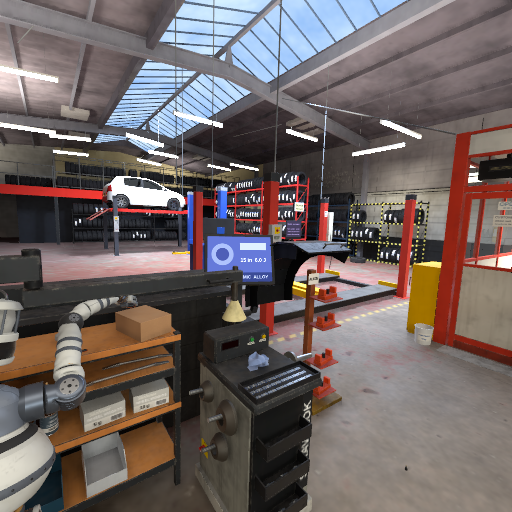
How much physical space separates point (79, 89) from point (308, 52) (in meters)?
8.284

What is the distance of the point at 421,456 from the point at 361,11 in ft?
26.889

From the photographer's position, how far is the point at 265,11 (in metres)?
6.982

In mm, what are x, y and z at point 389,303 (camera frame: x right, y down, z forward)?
(2834, 1008, 6044)

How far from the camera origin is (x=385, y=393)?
9.340ft

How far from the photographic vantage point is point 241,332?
1.736m

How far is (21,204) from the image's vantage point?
15150 millimetres

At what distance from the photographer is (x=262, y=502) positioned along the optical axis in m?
1.420

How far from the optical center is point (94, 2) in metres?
5.817

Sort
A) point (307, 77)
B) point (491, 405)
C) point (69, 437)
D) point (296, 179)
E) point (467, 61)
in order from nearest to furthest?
1. point (69, 437)
2. point (491, 405)
3. point (467, 61)
4. point (307, 77)
5. point (296, 179)

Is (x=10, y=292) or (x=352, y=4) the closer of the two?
(x=10, y=292)

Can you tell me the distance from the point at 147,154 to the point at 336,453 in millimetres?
23040

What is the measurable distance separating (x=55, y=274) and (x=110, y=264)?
6.375 ft

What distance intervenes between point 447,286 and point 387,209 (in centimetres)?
939.5

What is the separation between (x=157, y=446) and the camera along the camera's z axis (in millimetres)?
1855

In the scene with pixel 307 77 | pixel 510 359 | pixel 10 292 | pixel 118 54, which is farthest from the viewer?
pixel 307 77

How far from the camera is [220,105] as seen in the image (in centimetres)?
1176.9

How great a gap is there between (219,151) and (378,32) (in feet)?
41.658

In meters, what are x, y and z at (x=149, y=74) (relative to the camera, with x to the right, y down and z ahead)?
(-3.593, -6.124, 9.608)

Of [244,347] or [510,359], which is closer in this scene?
[244,347]

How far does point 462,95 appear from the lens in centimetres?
860.3

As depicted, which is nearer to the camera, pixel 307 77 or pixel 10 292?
pixel 10 292

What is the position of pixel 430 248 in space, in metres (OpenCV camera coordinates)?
(6.833, -0.294, 11.152)
